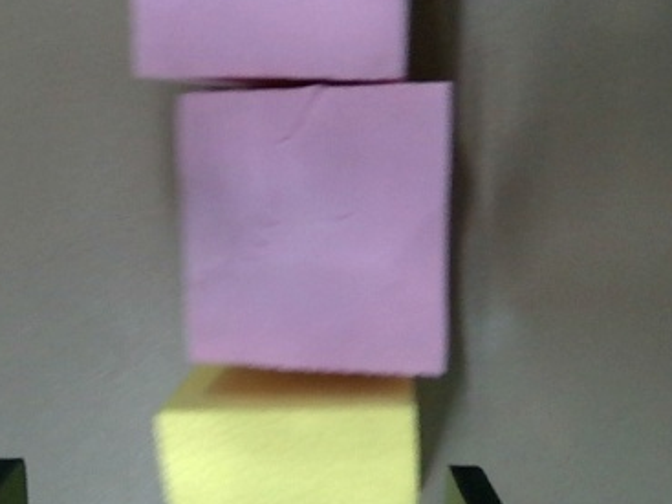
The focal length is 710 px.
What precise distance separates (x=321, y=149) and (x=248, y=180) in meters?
0.02

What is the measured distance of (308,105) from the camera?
153mm

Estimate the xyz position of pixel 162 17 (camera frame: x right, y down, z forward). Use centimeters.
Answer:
(-3.8, -5.1, 15.1)

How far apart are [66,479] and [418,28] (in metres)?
0.18

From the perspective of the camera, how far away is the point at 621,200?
21.1 centimetres

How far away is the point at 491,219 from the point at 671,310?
6.0cm

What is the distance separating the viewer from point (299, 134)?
154mm

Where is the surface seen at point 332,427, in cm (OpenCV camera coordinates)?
(-0.1, 4.0, 16.1)

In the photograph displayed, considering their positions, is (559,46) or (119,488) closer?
(559,46)

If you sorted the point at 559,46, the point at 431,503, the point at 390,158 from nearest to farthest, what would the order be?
the point at 390,158 → the point at 559,46 → the point at 431,503

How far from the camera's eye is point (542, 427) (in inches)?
8.86

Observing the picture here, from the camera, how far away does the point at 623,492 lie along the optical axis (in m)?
0.23

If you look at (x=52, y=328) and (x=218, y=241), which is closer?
(x=218, y=241)

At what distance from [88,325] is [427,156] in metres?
0.13

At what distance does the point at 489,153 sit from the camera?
0.21 meters

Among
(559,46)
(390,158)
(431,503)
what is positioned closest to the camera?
(390,158)

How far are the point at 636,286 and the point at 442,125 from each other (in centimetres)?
9.9

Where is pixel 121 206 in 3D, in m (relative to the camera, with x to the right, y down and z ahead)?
(-0.067, -0.014, 0.216)

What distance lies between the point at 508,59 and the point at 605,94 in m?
0.03

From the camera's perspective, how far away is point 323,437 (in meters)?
0.16

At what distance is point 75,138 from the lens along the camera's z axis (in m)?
0.21

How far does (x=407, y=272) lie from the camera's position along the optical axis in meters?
0.16

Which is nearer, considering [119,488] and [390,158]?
[390,158]
